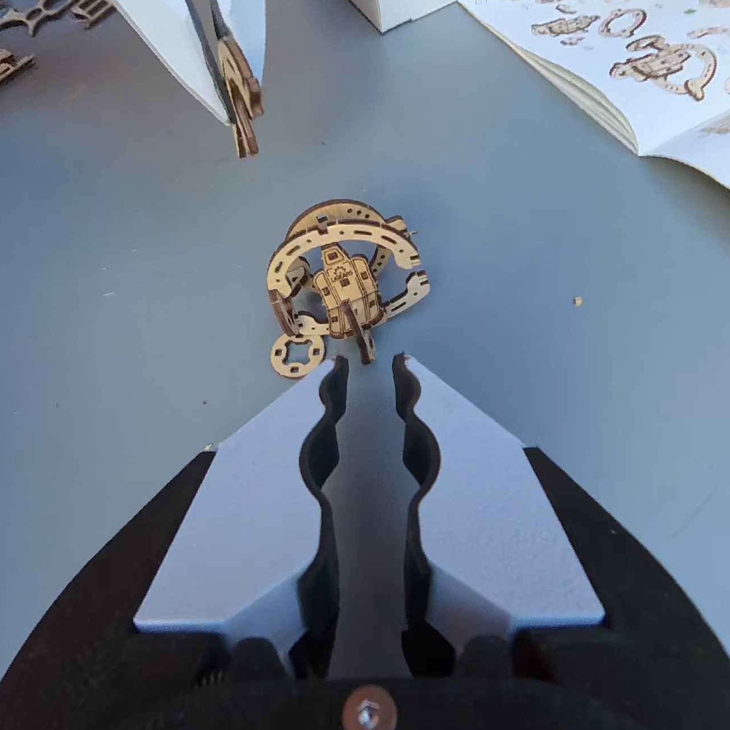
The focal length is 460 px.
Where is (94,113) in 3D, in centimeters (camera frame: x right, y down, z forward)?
(-16.1, -14.8, 29.0)

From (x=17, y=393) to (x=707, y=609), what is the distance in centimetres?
26.5

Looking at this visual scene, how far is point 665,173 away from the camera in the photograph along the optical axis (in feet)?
0.632

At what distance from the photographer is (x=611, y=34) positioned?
227mm

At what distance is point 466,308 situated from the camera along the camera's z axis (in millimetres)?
180

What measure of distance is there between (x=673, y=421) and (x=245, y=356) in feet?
0.517

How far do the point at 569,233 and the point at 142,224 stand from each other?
201 mm

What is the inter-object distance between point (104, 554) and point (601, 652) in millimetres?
75

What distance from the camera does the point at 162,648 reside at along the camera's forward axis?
58 mm

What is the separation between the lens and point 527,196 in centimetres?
20.1

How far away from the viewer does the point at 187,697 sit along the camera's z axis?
5.0 cm

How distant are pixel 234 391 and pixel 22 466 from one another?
0.297 ft

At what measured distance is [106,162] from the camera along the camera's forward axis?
0.872 feet

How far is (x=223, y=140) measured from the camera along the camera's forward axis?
0.256m

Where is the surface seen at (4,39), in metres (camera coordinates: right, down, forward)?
(-0.257, -0.230, 0.353)

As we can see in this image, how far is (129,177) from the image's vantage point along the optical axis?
10.07 inches

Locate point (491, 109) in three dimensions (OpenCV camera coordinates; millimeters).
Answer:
(62, -123, 230)
